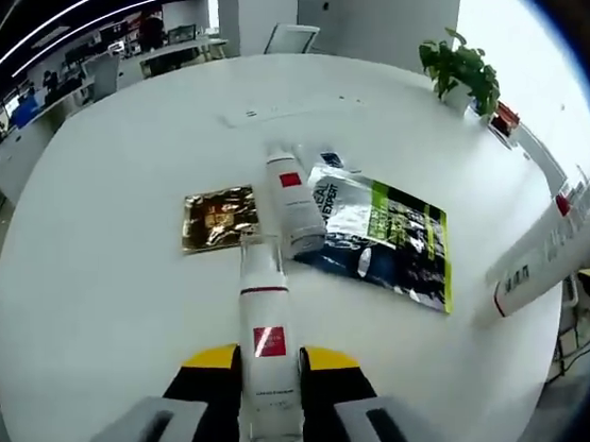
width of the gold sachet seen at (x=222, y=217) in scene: 6.5 centimeters
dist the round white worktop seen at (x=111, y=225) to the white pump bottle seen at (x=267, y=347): 19.5 centimeters
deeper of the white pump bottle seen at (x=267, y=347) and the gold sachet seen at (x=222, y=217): the gold sachet
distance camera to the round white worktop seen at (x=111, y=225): 19.0 centimeters
